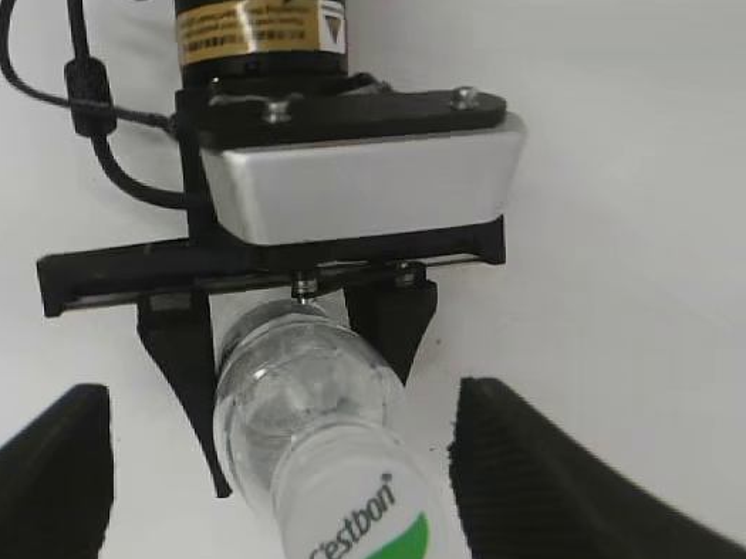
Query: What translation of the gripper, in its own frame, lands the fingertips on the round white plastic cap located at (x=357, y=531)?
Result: right 1.3 centimeters, down 2.0 centimeters, back 0.2 centimeters
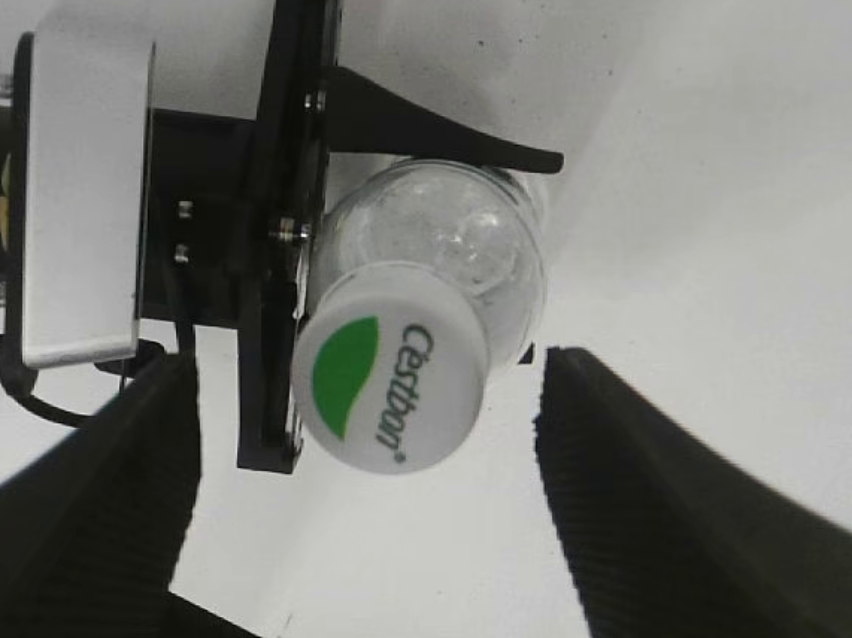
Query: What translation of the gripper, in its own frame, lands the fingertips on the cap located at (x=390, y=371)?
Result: right 0.3 centimeters, up 1.1 centimeters, back 0.6 centimeters
